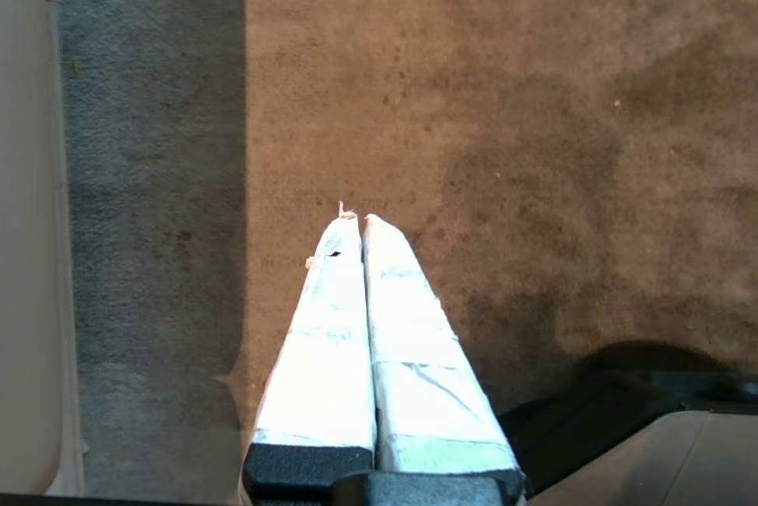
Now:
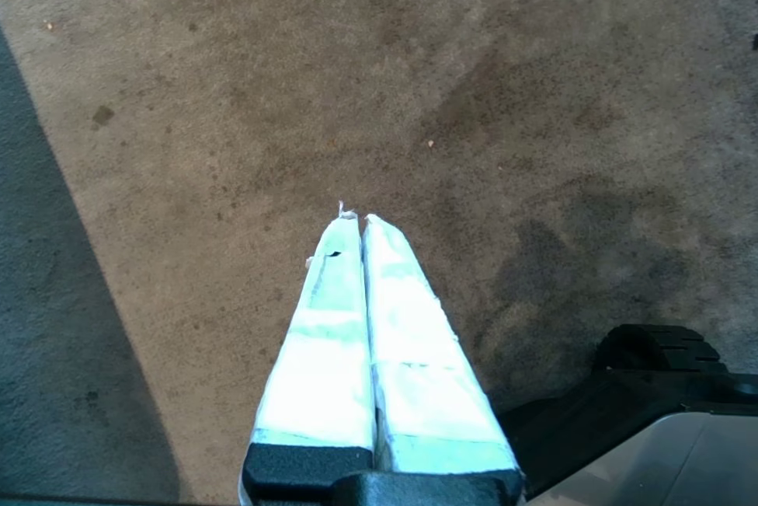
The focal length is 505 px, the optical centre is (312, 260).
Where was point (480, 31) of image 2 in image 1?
[709, 10]
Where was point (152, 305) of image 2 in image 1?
[283, 164]
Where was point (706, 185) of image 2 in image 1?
out of view
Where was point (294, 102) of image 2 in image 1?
[503, 14]
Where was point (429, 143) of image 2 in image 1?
[615, 102]
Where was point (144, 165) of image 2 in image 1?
[331, 21]
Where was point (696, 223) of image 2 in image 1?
out of view
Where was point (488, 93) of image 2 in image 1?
[689, 74]
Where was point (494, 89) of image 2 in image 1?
[697, 73]
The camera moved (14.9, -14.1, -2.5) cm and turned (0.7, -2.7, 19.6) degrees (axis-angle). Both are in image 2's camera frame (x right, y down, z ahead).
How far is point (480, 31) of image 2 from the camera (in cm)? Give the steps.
In image 1: (709, 10)
Lens distortion: small
With the camera's turn undone = (709, 10) rotated by (-0.7, 2.7, -19.6) degrees = (635, -116)
Parallax in x = 635 - 480 = 155 px
Pixels from centre = 635 - 312 = 323 px
Depth = (focal length * move right - pixels from centre * move ahead) / parallax = (505 * 14.9 - 323 * (-2.5)) / 155 = (7524.5 - (-807.5)) / 155 = 8332 / 155 = 53.8 cm
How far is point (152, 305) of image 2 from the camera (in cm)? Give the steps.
In image 1: (283, 164)
Lens distortion: small
With the camera's turn undone = (283, 164) rotated by (-0.7, 2.7, -19.6) degrees = (277, 182)
Parallax in x = 277 - 152 = 125 px
Pixels from centre = 277 - 312 = -35 px
Depth = (focal length * move right - pixels from centre * move ahead) / parallax = (505 * 14.9 - (-35) * (-2.5)) / 125 = (7524.5 - 87.5) / 125 = 7437 / 125 = 59.5 cm
